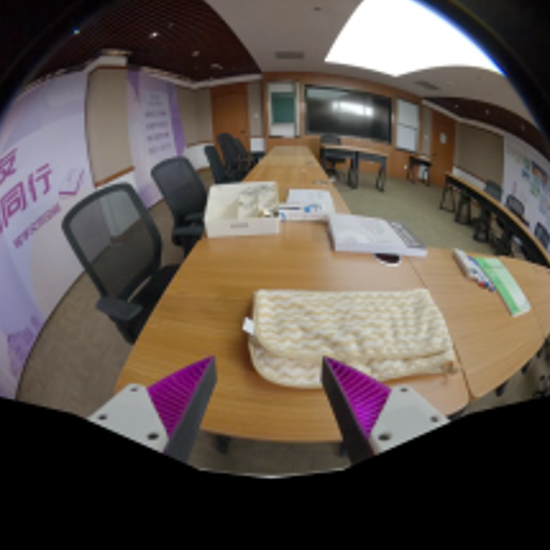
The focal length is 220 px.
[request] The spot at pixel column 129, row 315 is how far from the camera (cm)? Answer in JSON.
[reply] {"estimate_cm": 54.4}
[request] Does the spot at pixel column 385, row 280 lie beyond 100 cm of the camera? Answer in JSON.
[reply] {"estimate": false}
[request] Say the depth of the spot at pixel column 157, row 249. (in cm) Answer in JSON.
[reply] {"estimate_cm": 104.7}
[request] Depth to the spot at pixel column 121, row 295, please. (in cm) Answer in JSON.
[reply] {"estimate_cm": 80.7}
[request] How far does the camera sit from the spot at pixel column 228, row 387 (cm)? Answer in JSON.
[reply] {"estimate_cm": 28.2}
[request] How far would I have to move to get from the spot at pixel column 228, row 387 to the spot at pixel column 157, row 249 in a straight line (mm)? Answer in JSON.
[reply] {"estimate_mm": 985}
